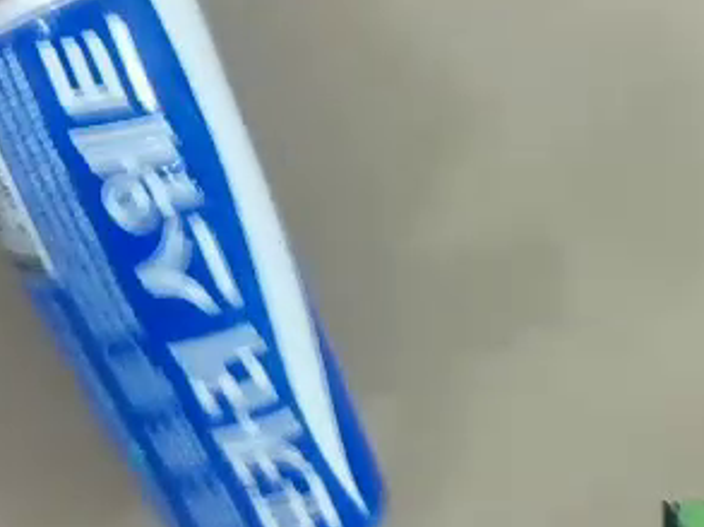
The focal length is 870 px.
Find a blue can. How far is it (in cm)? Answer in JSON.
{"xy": [85, 92], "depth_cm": 13.5}
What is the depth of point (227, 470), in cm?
16.5
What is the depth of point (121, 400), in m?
0.16
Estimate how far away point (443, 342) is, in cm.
23.6
